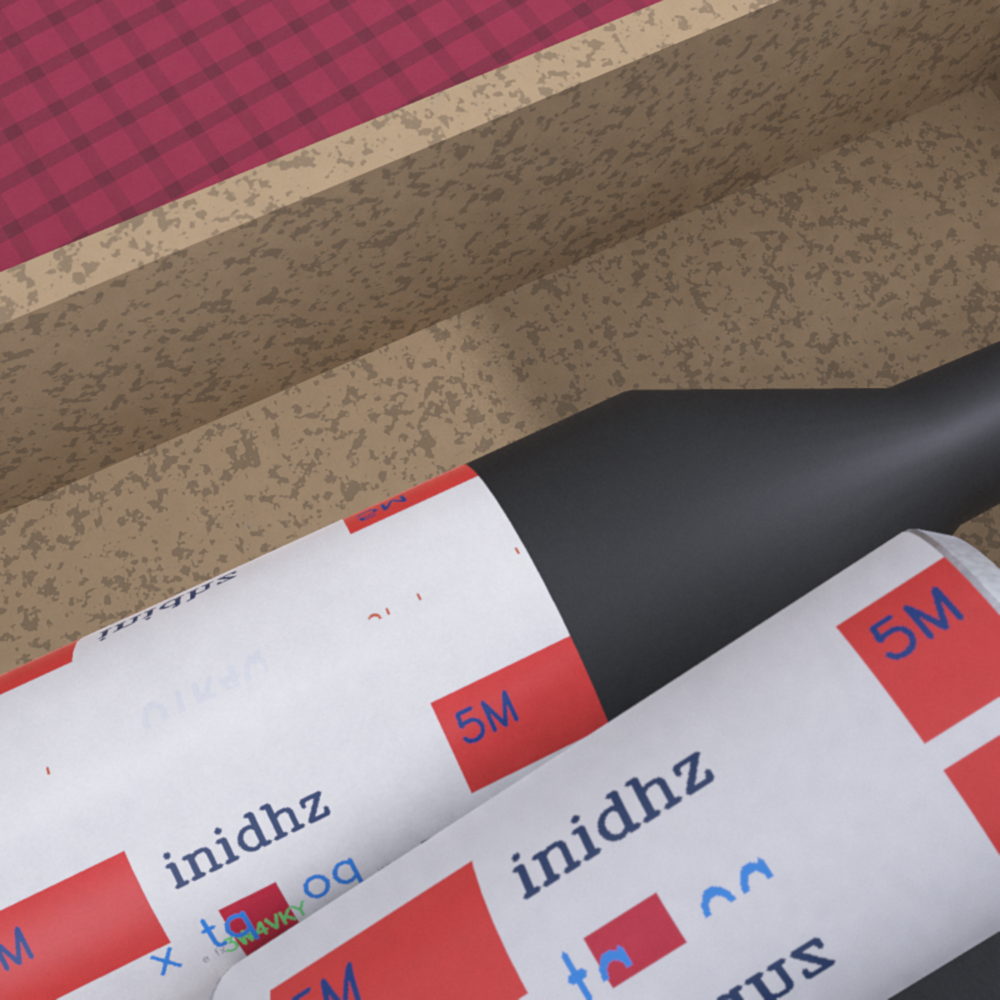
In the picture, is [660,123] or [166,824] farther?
[660,123]

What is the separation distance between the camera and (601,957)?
0.523 feet

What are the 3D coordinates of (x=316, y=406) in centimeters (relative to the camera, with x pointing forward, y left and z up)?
(30.2, 4.5, 2.3)

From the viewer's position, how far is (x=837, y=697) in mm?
161

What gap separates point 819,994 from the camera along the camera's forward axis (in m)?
0.160

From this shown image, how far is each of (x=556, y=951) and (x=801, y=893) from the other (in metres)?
0.033

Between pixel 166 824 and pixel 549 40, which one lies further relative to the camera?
pixel 549 40

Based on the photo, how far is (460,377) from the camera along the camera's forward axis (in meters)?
0.304

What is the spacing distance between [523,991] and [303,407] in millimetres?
174

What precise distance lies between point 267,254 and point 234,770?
0.349ft

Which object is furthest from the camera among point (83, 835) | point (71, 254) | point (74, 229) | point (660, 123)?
point (74, 229)

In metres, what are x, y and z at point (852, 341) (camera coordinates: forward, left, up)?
(0.306, -0.088, 0.039)

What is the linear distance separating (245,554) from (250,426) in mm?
33

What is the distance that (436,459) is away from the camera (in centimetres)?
29.7

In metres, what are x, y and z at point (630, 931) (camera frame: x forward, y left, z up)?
(0.159, -0.017, -0.056)

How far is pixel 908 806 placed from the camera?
0.507ft

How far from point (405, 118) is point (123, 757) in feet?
0.435

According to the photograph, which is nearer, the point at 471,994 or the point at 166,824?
the point at 471,994

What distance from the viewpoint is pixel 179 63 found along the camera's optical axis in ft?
1.115

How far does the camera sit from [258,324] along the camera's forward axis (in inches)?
10.67

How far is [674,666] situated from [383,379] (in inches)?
4.96

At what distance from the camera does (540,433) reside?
0.237 m

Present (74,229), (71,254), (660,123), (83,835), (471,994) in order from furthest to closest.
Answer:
1. (74,229)
2. (660,123)
3. (71,254)
4. (83,835)
5. (471,994)
